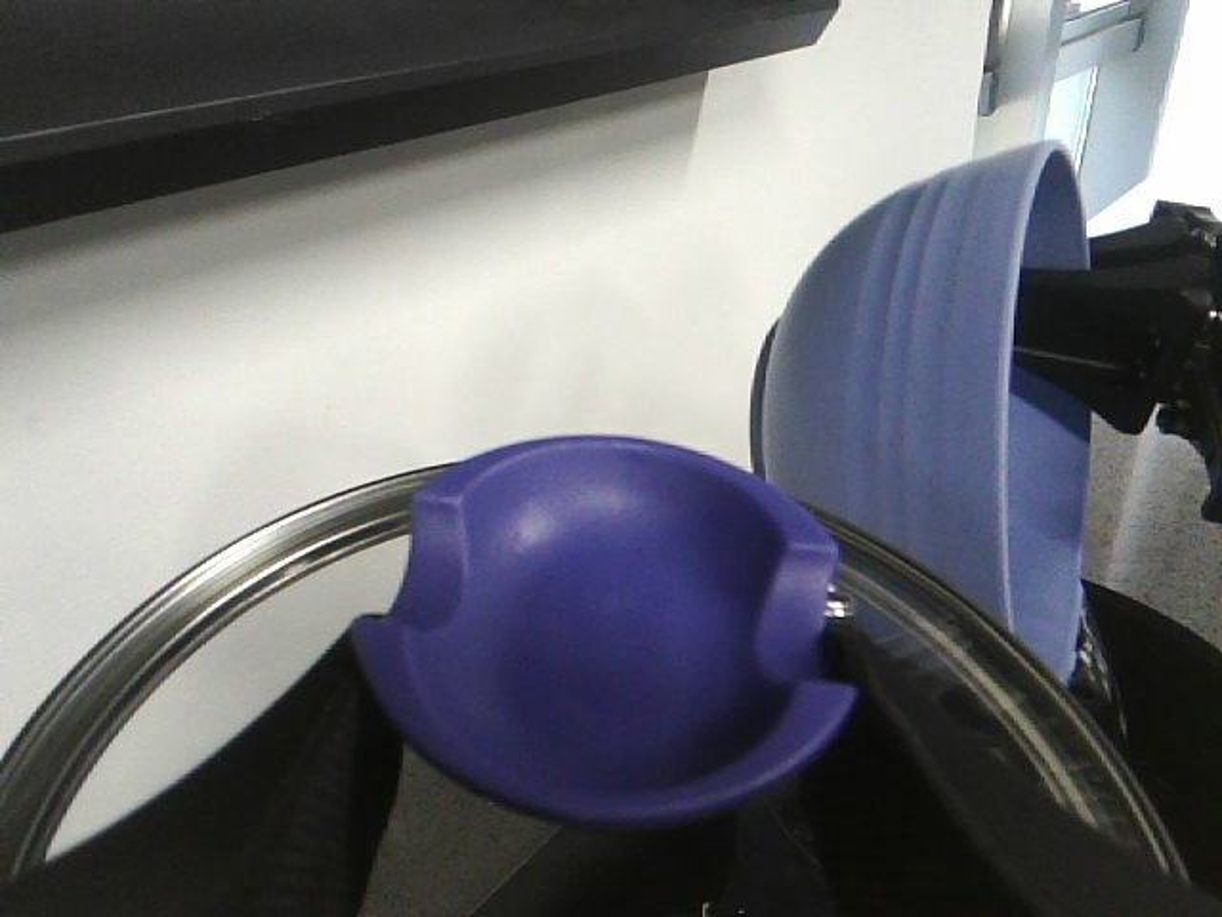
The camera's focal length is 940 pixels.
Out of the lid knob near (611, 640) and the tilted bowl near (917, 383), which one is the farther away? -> The tilted bowl
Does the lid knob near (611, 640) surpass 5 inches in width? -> No
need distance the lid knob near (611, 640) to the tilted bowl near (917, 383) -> Roughly 5.0 inches
